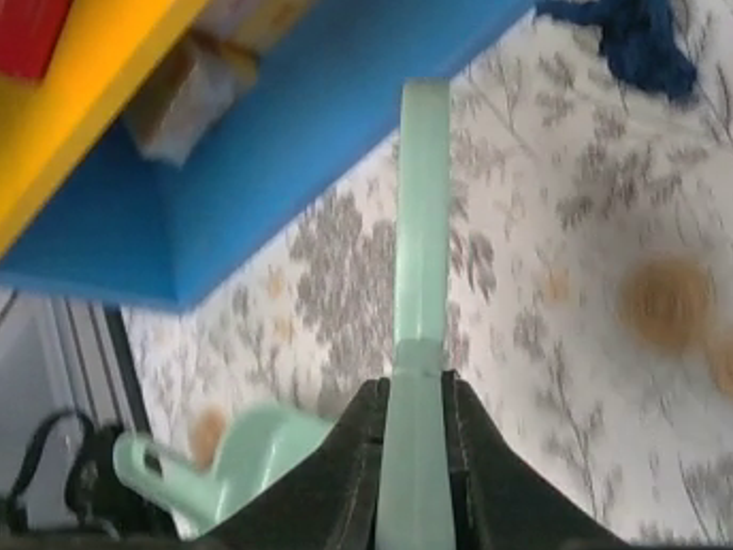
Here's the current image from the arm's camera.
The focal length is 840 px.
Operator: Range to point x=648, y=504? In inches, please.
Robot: About 12.1 inches.
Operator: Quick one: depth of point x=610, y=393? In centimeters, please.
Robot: About 32.6 centimeters.
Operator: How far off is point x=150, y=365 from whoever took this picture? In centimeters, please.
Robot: About 58.2 centimeters.
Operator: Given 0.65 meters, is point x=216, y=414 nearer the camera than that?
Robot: Yep.
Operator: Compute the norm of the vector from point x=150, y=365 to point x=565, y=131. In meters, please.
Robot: About 0.344 meters.
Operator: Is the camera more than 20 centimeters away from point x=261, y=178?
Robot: Yep.
